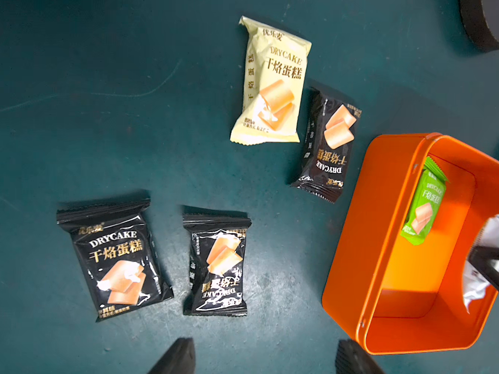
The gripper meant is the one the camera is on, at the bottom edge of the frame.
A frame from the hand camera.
**Are the jaws nearer the green packet at pixel (x=430, y=191) or the pale yellow packet at pixel (x=276, y=51)?**
The pale yellow packet

**Along the line the hand is pointing, how far ahead of the fingertips does the black cookie packet at pixel (x=333, y=117) lie in millimeters?**
149 millimetres

**quick check: the black cookie packet at pixel (x=333, y=117) left or right of the tool tip**
Right

